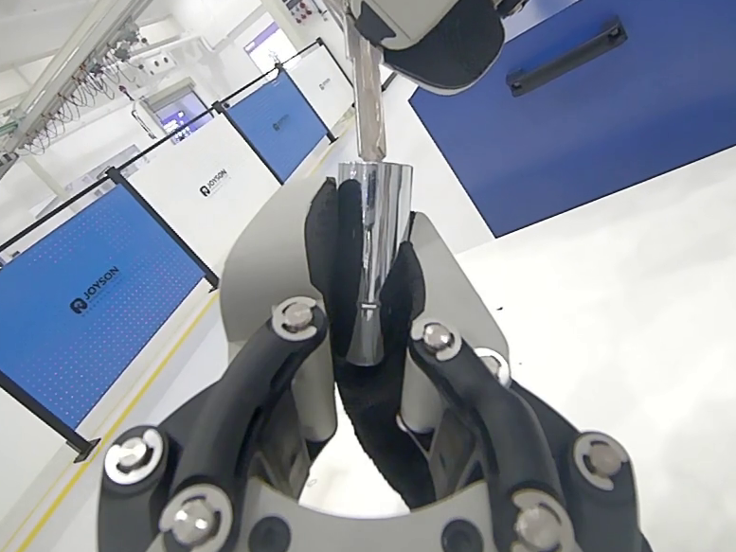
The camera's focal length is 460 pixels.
Which way, rightward or leftward in the camera's view, must the key at x=369, y=94 be slid to knock into the panels at x=25, y=301?
A) rightward
B) leftward
Answer: B)
Suppose a radar at the camera lens pinged once. Would the echo off the lock at x=377, y=243 arrive before the echo off the panels at x=25, y=301?
A) no
B) yes
Answer: B)
To drop the panels at x=25, y=301 out of the shot soonest, which way should the camera pan, left or right?
A) left
B) right
Answer: B)
If this were one lens of a stereo pair, which would show the smaller disparity between left and right images: the panels at x=25, y=301 or the lock at x=377, y=243?
A) the panels
B) the lock
Answer: A)
